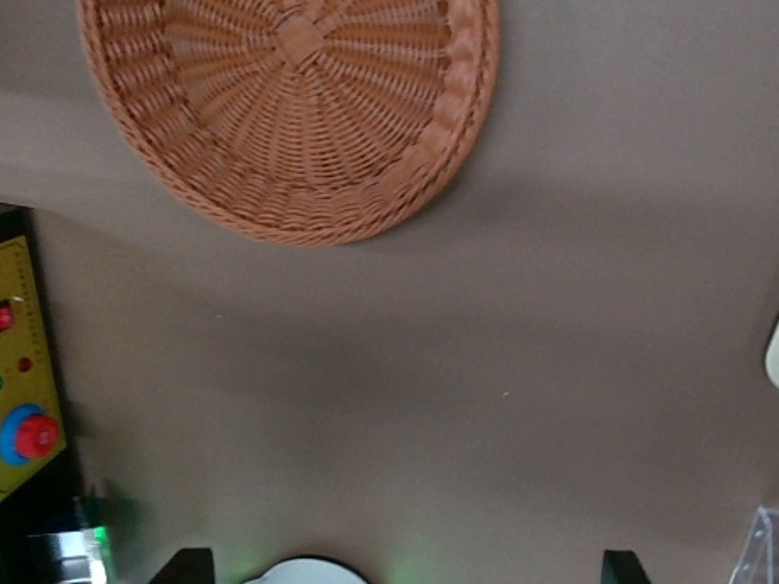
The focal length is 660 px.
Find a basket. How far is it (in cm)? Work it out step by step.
Position in the image: (288, 71)
Edges: (100, 90), (494, 90)
Span in the image = 494 − 100 = 394 px
Actual span ≈ 28.7 cm
Depth = focal length × actual span ÷ span in the image = 660 × 28.7 ÷ 394 = 48.1 cm
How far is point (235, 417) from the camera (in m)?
0.658
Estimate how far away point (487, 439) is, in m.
0.626
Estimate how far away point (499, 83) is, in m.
0.487
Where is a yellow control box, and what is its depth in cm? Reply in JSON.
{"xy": [10, 392], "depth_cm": 59.1}
